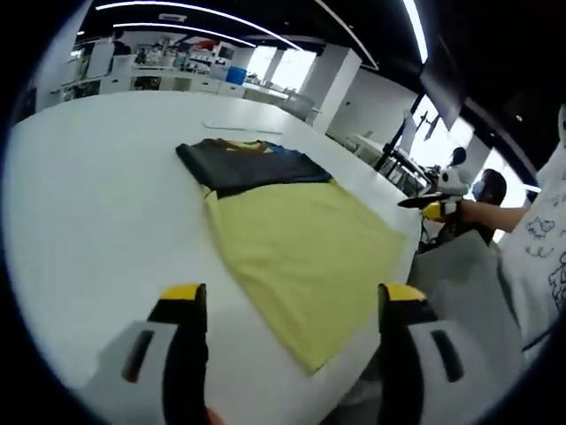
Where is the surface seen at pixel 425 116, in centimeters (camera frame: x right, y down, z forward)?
(146.4, -99.1, 144.6)

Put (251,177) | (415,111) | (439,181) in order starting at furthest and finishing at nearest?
(415,111), (439,181), (251,177)

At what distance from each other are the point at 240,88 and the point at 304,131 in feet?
6.452

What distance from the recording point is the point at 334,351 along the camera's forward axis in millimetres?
141

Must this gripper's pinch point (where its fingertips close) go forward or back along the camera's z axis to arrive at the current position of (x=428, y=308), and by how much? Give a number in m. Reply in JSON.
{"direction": "back", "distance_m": 0.059}

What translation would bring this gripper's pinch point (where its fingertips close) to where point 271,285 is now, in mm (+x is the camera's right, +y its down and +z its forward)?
(-17, 29, 54)

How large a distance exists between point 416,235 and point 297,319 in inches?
18.50

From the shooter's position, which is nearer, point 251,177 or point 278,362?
point 278,362

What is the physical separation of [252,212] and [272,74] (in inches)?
283.81

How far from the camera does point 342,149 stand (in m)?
0.902

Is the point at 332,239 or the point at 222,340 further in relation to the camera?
the point at 332,239

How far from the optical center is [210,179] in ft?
0.832

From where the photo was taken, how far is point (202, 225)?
0.655ft

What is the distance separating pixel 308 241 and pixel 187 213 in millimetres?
164

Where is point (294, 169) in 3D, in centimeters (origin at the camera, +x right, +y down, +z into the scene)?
(0.9, -8.5, 41.1)

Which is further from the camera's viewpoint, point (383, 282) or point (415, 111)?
point (415, 111)

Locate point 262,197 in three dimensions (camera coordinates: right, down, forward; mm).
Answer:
(-44, -15, 284)

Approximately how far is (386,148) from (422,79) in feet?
1.641

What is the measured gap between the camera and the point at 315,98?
4085mm

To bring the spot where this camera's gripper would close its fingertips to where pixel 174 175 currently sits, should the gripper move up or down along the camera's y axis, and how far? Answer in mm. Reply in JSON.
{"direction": "up", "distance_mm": 99}

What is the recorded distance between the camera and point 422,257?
0.347 meters

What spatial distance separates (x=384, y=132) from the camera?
14.176 ft

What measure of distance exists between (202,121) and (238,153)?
8.78 inches

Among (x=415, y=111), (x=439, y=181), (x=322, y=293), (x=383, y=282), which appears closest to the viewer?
(x=322, y=293)

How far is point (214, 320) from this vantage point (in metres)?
0.126

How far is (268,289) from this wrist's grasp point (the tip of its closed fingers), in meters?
0.062

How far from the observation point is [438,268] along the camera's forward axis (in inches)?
10.88
